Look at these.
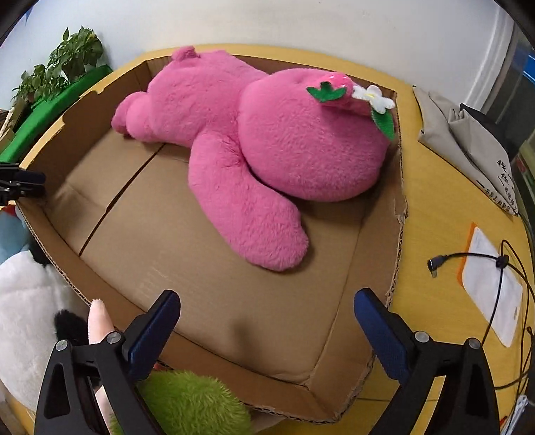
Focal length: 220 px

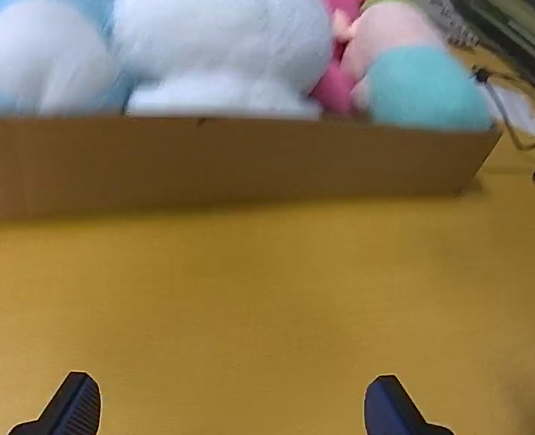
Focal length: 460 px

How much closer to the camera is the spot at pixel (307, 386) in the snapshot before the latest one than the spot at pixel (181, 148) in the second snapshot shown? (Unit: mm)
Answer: 129 mm
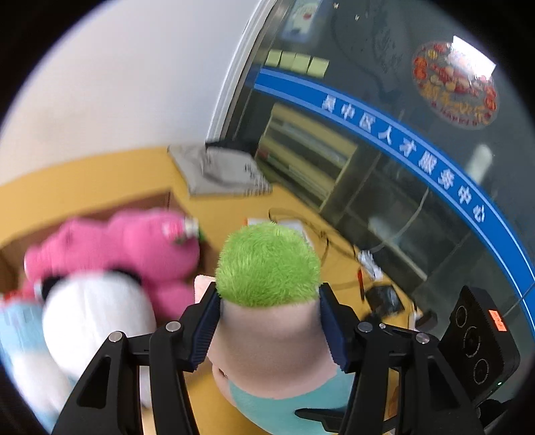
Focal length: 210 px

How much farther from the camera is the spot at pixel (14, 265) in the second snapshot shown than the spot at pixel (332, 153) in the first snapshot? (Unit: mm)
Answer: 96 mm
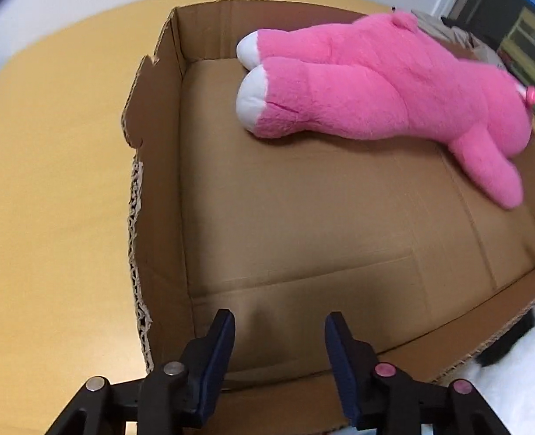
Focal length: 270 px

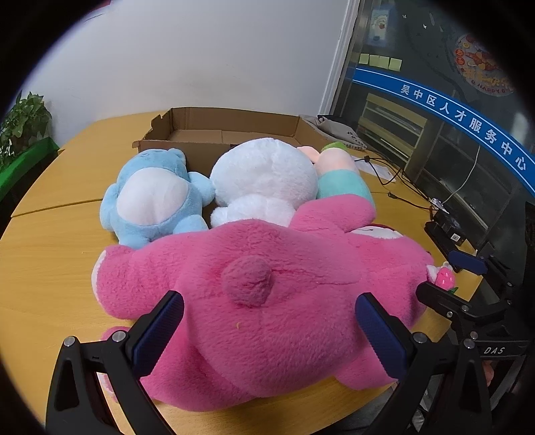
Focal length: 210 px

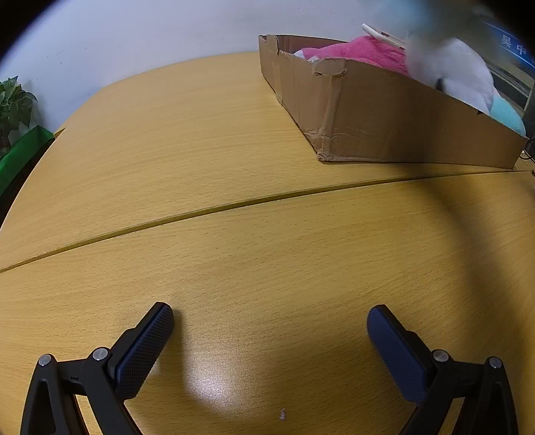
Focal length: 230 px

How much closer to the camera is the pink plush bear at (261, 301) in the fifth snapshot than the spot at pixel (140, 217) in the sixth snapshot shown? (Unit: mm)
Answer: 49 mm
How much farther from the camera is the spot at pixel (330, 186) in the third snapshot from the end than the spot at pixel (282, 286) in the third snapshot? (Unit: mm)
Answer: 111 mm
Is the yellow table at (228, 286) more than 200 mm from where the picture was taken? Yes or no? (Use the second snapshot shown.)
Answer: Yes
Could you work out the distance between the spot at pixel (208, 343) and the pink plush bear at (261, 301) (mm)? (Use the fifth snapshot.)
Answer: Approximately 40 mm
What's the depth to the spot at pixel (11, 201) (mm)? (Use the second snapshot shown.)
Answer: Approximately 246 mm
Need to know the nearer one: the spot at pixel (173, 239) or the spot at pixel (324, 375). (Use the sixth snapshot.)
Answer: The spot at pixel (324, 375)
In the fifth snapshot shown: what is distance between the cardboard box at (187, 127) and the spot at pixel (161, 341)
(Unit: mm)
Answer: Approximately 663 mm
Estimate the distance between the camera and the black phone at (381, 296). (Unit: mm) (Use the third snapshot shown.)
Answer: Approximately 466 mm
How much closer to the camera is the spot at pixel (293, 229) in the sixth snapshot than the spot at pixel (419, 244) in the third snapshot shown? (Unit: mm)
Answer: 399 mm
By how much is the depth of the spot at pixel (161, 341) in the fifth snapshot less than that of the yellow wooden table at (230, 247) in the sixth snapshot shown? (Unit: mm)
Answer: 62 mm
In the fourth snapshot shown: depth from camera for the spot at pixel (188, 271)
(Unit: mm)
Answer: Approximately 164 mm
